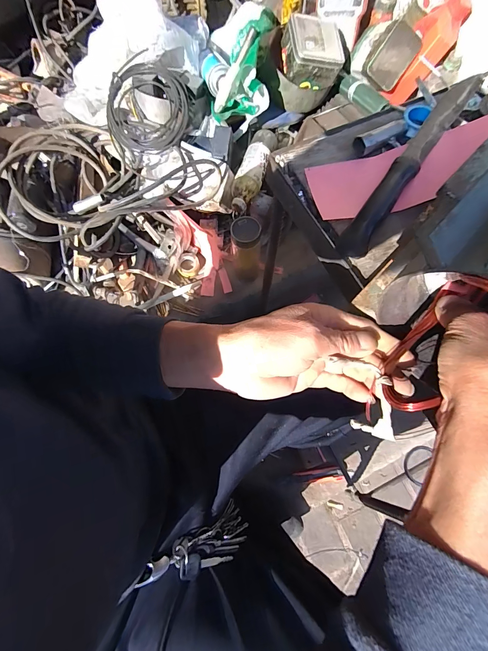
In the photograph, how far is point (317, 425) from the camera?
0.483 m

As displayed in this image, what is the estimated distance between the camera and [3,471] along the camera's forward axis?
21.2 centimetres

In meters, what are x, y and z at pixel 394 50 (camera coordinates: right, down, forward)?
(0.311, -0.567, 0.636)

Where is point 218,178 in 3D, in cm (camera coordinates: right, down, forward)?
(-5.8, -33.8, 70.8)

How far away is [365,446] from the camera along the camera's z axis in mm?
800

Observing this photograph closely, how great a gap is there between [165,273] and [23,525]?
2.167ft

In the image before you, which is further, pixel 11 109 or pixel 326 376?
pixel 11 109

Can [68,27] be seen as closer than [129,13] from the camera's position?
No

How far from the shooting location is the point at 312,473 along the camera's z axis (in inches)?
32.02

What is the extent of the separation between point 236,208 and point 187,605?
70.9 cm

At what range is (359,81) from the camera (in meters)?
0.731

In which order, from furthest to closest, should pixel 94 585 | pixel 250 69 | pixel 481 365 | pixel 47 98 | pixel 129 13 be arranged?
pixel 47 98 → pixel 129 13 → pixel 250 69 → pixel 94 585 → pixel 481 365

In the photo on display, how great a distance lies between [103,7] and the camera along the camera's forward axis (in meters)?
0.783

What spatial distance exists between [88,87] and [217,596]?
3.884ft

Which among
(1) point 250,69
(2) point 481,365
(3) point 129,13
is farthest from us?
(3) point 129,13

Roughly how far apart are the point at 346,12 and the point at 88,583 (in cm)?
112.1

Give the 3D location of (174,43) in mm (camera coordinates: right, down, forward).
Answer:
(-159, -645, 705)

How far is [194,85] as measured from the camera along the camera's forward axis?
72.4cm

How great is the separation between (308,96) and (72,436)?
2.774 feet

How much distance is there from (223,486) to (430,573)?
0.361 meters

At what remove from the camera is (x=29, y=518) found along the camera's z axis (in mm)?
221

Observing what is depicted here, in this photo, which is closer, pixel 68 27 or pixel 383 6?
pixel 383 6

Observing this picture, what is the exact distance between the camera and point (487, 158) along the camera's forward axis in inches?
6.30
